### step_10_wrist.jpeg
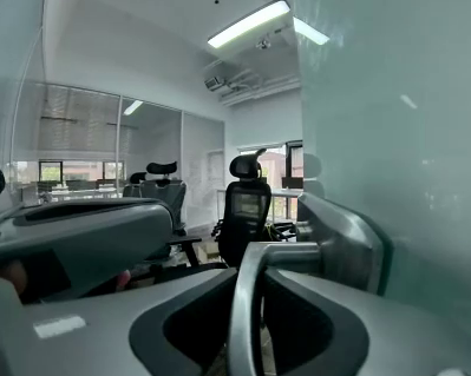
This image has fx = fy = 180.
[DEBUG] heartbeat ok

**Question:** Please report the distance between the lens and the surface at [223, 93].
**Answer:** about 4.16 meters

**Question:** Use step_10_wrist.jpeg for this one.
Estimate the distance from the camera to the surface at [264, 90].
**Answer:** about 3.49 meters

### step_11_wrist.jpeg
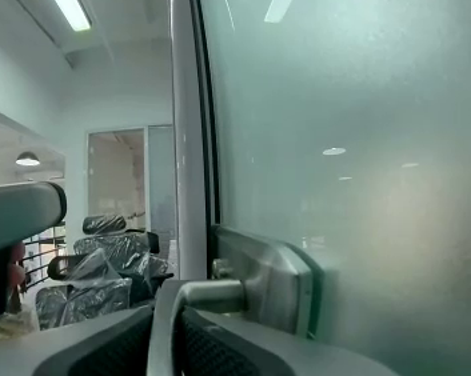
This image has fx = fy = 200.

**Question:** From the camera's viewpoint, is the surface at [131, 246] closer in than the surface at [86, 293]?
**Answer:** no

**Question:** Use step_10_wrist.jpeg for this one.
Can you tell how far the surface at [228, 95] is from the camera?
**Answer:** about 4.13 meters

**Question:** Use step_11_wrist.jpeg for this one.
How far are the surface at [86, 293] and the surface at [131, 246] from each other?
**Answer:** about 0.64 meters

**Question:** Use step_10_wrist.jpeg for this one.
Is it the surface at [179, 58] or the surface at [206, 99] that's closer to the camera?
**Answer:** the surface at [179, 58]

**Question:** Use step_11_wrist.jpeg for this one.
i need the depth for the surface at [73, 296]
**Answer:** about 0.76 meters

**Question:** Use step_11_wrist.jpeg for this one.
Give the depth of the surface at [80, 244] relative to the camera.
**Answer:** about 1.23 meters

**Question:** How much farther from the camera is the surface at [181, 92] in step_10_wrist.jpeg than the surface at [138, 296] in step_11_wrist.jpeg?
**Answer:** 2.17 meters

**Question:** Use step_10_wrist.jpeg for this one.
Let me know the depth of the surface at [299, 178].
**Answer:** about 3.46 meters

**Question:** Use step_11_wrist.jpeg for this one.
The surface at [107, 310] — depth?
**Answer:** about 0.81 meters

